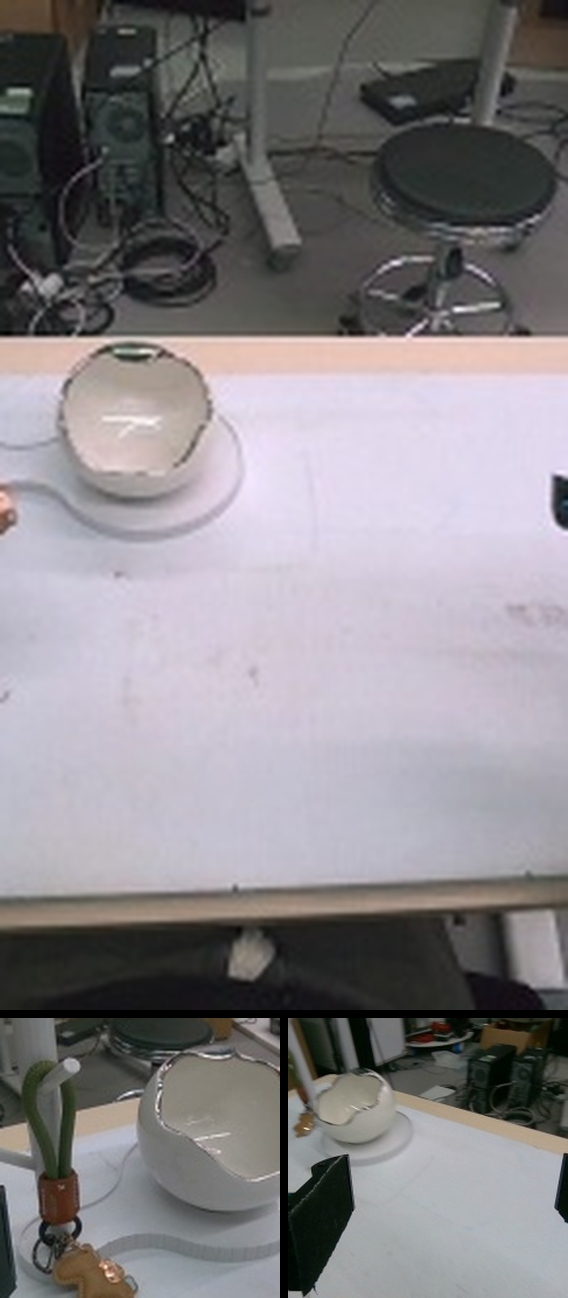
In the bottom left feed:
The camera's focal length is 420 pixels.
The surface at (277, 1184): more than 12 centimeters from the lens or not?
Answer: yes
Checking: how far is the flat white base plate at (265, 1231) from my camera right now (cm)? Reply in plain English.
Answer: In this image, the depth of the flat white base plate at (265, 1231) is roughly 31.5 centimeters.
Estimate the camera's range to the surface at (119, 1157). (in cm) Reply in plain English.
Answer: The estimated depth of the surface at (119, 1157) from the camera is 39.6 centimeters.
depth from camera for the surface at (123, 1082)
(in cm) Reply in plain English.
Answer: From the lens, the surface at (123, 1082) is about 196.0 centimeters away.
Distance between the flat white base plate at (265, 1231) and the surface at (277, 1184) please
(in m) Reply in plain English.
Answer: The 3D distance between the flat white base plate at (265, 1231) and the surface at (277, 1184) comes to 0.049 meters.
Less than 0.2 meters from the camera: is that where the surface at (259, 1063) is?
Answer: no
